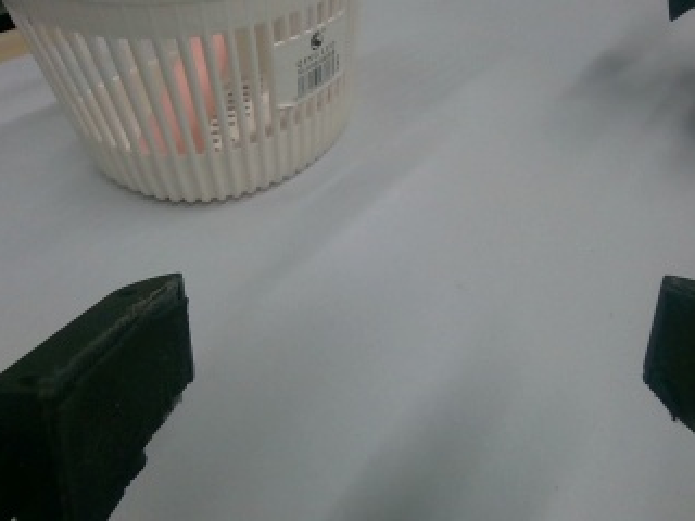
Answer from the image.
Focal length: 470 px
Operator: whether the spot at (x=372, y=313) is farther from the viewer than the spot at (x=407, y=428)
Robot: yes
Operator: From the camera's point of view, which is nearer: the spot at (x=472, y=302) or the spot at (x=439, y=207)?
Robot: the spot at (x=472, y=302)
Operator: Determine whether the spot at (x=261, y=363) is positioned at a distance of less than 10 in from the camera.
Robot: yes
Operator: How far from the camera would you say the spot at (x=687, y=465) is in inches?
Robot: 6.0 in
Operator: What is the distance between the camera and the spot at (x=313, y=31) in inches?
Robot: 7.7 in
